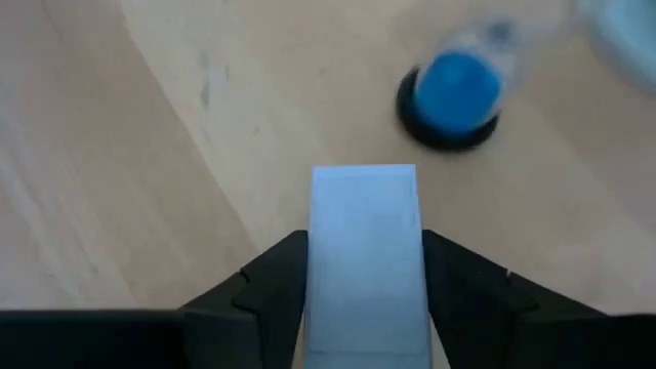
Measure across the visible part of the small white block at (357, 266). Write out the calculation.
Physical span ≈ 3.3 cm
Edges: (308, 266), (423, 266)
Span in the image = 423 - 308 = 115 px
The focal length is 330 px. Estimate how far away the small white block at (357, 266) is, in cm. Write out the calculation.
Depth = focal length · physical span / span in the image = 330 · 3.3 / 115 = 9.5 cm
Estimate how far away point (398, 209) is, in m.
0.101
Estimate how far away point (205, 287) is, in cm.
12.3
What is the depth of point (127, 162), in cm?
13.5
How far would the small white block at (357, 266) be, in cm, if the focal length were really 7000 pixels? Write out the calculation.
Depth = focal length · physical span / span in the image = 7000 · 3.3 / 115 = 200.9 cm
